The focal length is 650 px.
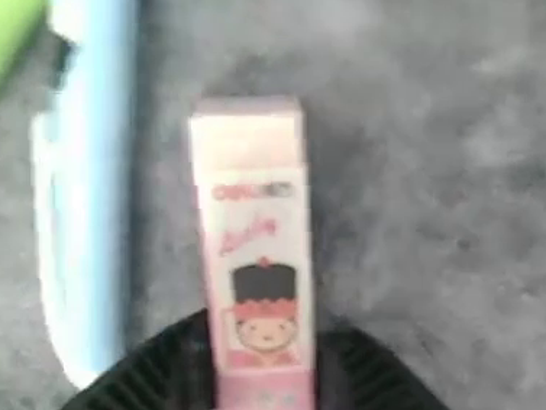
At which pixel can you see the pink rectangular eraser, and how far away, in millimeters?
(249, 218), 100 millimeters

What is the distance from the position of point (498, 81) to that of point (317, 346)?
55 millimetres

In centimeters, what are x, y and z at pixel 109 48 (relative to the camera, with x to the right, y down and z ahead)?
(-2.5, -2.4, 10.1)

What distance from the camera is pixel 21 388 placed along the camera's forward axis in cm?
13.1

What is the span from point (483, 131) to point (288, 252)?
37mm

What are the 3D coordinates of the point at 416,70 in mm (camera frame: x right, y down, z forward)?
(22, -21, 103)

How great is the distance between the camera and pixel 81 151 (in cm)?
10.6

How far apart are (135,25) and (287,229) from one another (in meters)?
0.04

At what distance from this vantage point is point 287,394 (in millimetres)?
115

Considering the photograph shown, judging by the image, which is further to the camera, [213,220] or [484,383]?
[484,383]

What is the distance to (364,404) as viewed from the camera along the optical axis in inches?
4.03

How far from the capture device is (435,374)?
123 millimetres

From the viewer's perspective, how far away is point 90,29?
9.9 cm

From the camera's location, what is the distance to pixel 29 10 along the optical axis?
0.10 metres

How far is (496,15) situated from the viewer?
9.9cm

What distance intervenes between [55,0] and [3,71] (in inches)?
0.63

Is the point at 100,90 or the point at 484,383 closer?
the point at 100,90
